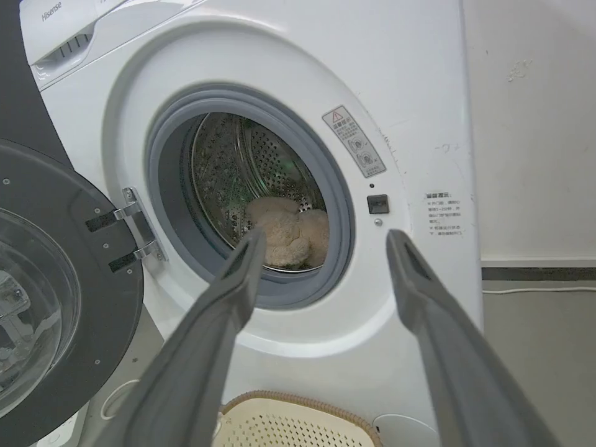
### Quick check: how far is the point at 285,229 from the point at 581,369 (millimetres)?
657 millimetres

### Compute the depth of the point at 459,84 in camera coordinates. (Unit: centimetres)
23.5 centimetres

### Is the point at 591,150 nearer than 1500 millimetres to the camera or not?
yes

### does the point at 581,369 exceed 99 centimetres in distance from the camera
no

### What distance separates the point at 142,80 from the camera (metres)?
0.406 metres

